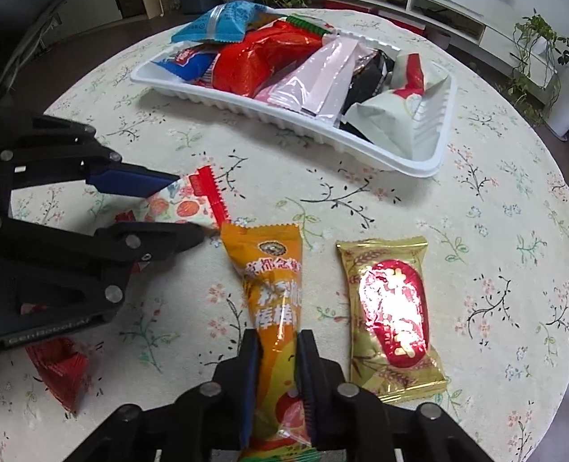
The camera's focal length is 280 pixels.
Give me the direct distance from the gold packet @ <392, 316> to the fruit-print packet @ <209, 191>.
12.3 centimetres.
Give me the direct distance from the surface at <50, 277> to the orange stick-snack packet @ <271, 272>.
9.1 centimetres.
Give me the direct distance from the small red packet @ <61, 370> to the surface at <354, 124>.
22.2 centimetres.
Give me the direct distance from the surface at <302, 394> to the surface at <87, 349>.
12.4 centimetres.
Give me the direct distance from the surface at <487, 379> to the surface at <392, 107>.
17.4 centimetres.
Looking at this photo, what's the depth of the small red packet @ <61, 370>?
9.0 centimetres.
